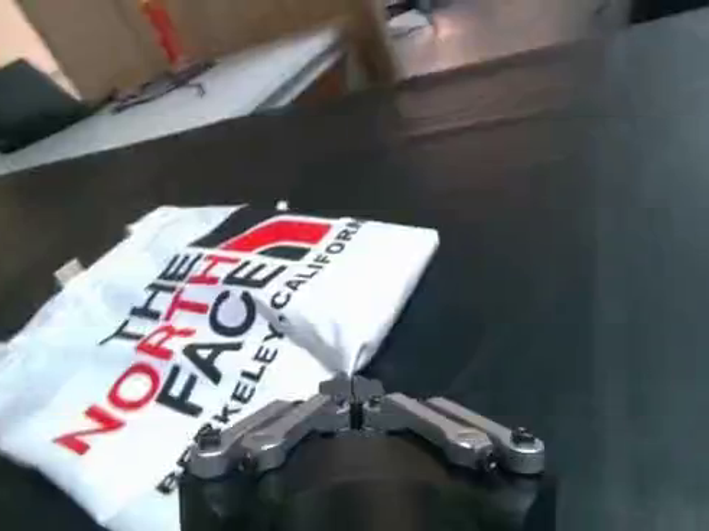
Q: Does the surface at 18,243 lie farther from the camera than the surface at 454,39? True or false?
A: False.
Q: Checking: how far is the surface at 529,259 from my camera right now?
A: 26.9 centimeters.
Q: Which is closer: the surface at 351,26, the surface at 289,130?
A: The surface at 289,130.
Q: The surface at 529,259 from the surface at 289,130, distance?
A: 40.5 centimeters.
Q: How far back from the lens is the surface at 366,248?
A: 28.3 centimeters.
